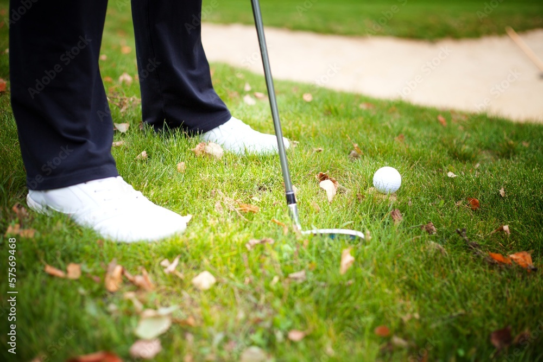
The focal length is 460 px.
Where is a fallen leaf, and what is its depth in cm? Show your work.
Location: (152, 325)
Endpoints: (134, 332), (171, 318)
Apparent span = √((171 − 134)² + (332 − 318)²) = 40 px
Real span ≈ 5.1 cm
Depth = focal length × real span ÷ apparent span = 460 × 5.1 ÷ 40 = 58.6 cm
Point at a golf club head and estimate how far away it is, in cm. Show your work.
Location: (334, 233)
Endpoints: (301, 231), (363, 234)
Apparent span = √((363 − 301)² + (234 − 231)²) = 62 px
Real span ≈ 10.4 cm
Depth = focal length × real span ÷ apparent span = 460 × 10.4 ÷ 62 = 77.2 cm
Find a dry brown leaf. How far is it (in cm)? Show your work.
Location: (113, 277)
Endpoints: (112, 292), (115, 260)
Apparent span = √((115 − 112)² + (292 − 260)²) = 32 px
Real span ≈ 4.7 cm
Depth = focal length × real span ÷ apparent span = 460 × 4.7 ÷ 32 = 67.6 cm
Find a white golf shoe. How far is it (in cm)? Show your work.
Location: (110, 210)
Endpoints: (29, 192), (185, 227)
Apparent span = √((185 − 29)² + (227 − 192)²) = 160 px
Real span ≈ 26.4 cm
Depth = focal length × real span ÷ apparent span = 460 × 26.4 ÷ 160 = 75.9 cm
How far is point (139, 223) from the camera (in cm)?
75.0
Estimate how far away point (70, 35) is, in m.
0.706
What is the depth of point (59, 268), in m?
0.676
